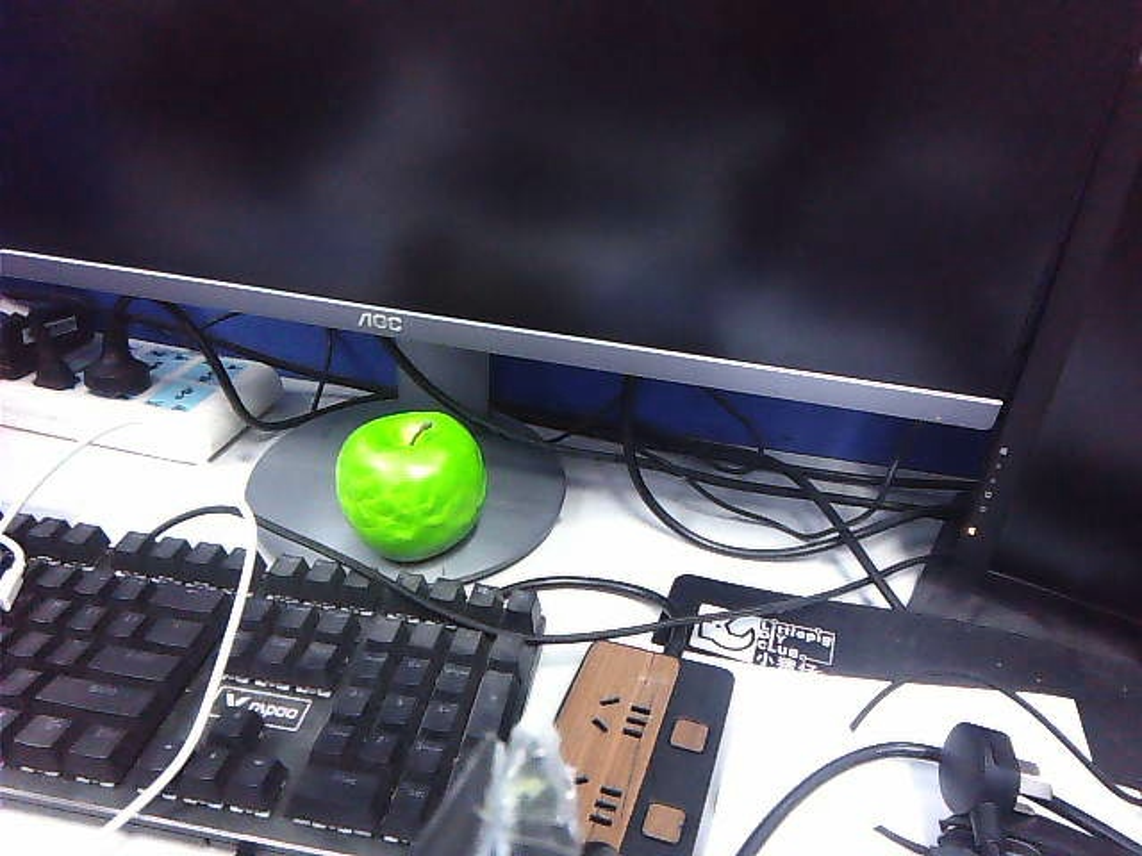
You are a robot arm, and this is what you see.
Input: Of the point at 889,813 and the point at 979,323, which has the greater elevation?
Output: the point at 979,323
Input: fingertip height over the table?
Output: 23.7 centimeters
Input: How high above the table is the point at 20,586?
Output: 5.7 centimeters
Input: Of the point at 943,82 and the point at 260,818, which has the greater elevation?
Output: the point at 943,82
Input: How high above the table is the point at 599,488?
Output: 0.0 centimeters
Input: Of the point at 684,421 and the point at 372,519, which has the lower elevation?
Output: the point at 684,421
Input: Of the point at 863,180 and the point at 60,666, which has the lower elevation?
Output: the point at 60,666
